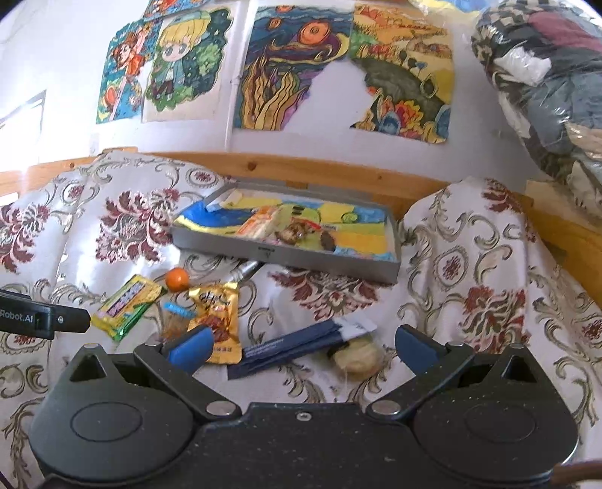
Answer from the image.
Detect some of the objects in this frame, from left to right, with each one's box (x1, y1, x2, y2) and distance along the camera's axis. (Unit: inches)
green yellow snack package: [91, 275, 167, 342]; 11.7 in
colorful painting: [96, 21, 160, 124]; 25.5 in
colorful painting: [144, 7, 233, 121]; 22.8 in
orange fruit: [165, 267, 190, 293]; 14.1 in
gray shallow box: [171, 181, 400, 284]; 14.4 in
brown snack packet: [188, 282, 242, 364]; 12.3 in
dark blue long packet: [227, 314, 376, 380]; 11.7 in
colorful painting: [234, 5, 353, 131]; 21.7 in
beige round packaged food: [332, 335, 385, 381]; 10.6 in
colorful painting: [350, 4, 454, 143]; 20.3 in

